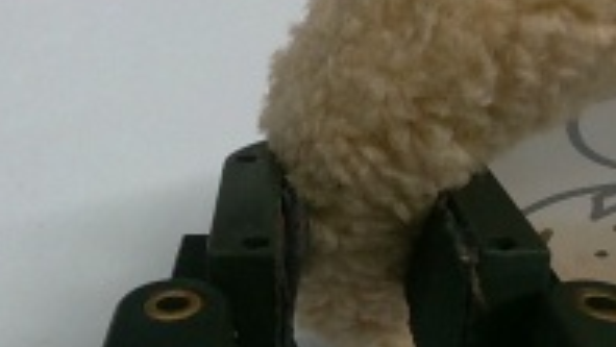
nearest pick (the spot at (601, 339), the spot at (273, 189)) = The spot at (601, 339).
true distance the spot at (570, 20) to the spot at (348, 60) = 0.03m.
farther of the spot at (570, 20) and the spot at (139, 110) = The spot at (139, 110).
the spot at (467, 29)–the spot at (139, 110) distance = 0.13m.
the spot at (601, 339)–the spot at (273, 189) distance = 0.04m.
